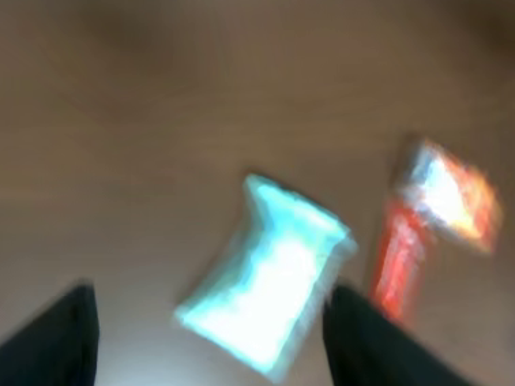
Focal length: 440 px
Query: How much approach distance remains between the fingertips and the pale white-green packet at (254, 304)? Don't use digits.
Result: eighteen centimetres
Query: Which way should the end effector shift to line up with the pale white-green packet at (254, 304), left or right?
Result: right
